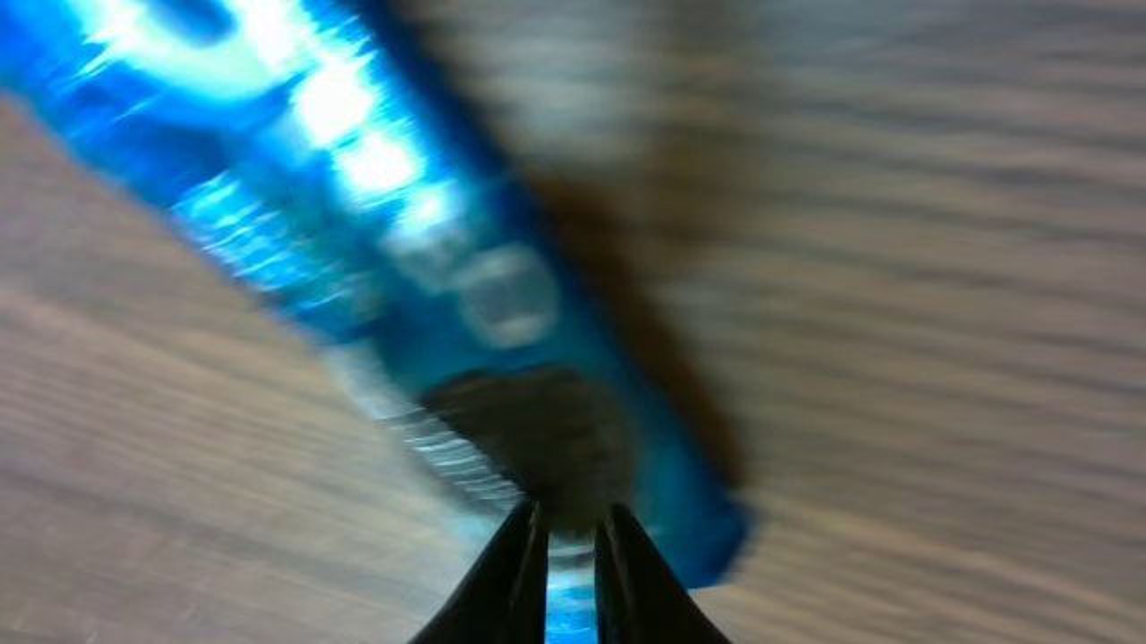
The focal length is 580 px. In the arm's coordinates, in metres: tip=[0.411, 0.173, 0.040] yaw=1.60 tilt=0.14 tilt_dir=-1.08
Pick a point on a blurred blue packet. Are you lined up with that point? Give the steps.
Blurred blue packet: at (387, 233)
Where the gripper would land: (586, 410)
Gap right in the picture ≈ -0.039 m
Gap up in the picture ≈ 0.037 m
Picture right, in the arm's axes = (cos(yaw), sin(yaw)) = (cos(1.60), sin(1.60)) = (-0.029, 1.000)
Picture up, in the arm's axes = (-sin(yaw), cos(yaw)) = (-1.000, -0.029)
Move = gap right × picture right + gap up × picture up = -0.039 × (-0.029, 1.000) + 0.037 × (-1.000, -0.029) = (-0.036, -0.040) m
New position = tip + move = (0.411, 0.173) + (-0.036, -0.040) = (0.375, 0.133) m
Distance to move = √((-0.036)² + (-0.040)²) = 0.054 m
Lined up (within 0.02 m)? 0.054 ≥ 0.02, so no
